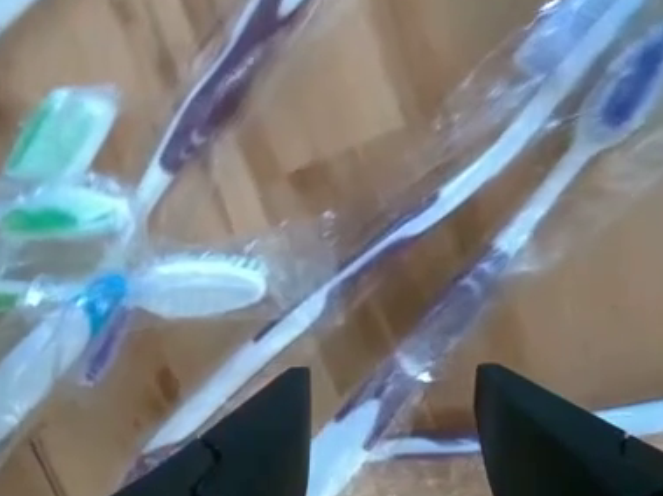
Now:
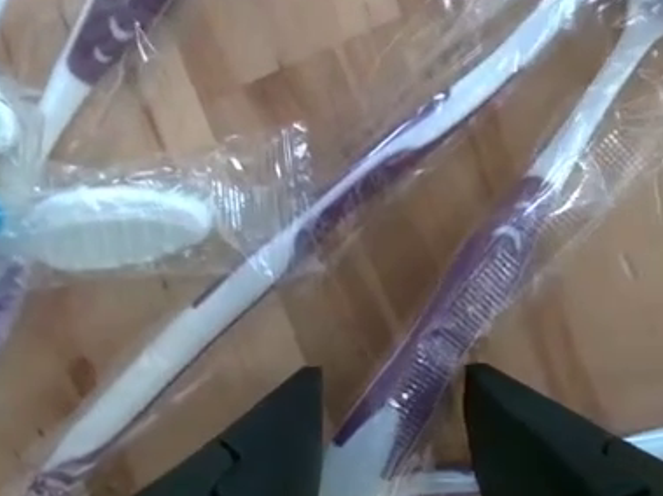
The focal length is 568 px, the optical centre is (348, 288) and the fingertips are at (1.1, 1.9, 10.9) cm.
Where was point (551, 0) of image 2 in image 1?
[516, 129]
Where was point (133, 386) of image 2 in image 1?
[209, 396]
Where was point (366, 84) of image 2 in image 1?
[379, 176]
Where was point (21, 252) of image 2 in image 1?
[132, 301]
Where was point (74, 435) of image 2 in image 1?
[165, 429]
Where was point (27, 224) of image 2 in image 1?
[139, 286]
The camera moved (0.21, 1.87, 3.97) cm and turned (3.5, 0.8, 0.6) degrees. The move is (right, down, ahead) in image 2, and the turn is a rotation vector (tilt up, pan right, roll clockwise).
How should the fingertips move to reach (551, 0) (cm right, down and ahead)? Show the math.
Match in image 1: (516, 129)
Lens distortion: small
Corrected for the turn = (516, 129) rotated by (-3.5, -0.8, -0.6) degrees = (503, 165)
Shift in y = 165 - 0 = 165 px
Pixels from centre = 165 - 288 = -123 px
Depth = (focal length × move down - pixels from centre × move ahead) / shift = (568 × 1.87 - (-123) × 3.97) / 165 = (1062.16 - (-488.31)) / 165 = 1550.47 / 165 = 9.4 cm
Right of the camera = (x - centre x) × depth / focal length = (551 - 348) × 9.4 / 568 = 3.4 cm
Down from the camera = (y - centre y) × depth / focal length = (0 - 288) × 9.4 / 568 = -4.8 cm
From the fingertips = (right, down, depth) - fingertips = (3.4, -4.8, 9.4) - (1.1, 1.9, 10.9) = (2.3, -6.7, -1.5) cm
Would the fingertips close on that exact spot? no
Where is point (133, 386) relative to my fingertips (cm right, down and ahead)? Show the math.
Match in image 1: (209, 396)
Lens distortion: small
Corrected for the turn = (209, 396) rotated by (-3.5, -0.8, -0.6) degrees = (200, 434)
Shift in x = 200 - 133 = 67 px
Pixels from centre = 200 - 348 = -148 px
Depth = (focal length × move right - pixels from centre × move ahead) / shift = (568 × 0.21 - (-148) × 3.97) / 67 = (119.28 - (-587.56)) / 67 = 706.84 / 67 = 10.5 cm
Right of the camera = (x - centre x) × depth / focal length = (133 - 348) × 10.5 / 568 = -4.0 cm
Down from the camera = (y - centre y) × depth / focal length = (386 - 288) × 10.5 / 568 = 1.8 cm
From the fingertips = (right, down, depth) - fingertips = (-4.0, 1.8, 10.5) - (1.1, 1.9, 10.9) = (-5.1, -0.1, -0.4) cm
Would the fingertips close on that exact spot? no
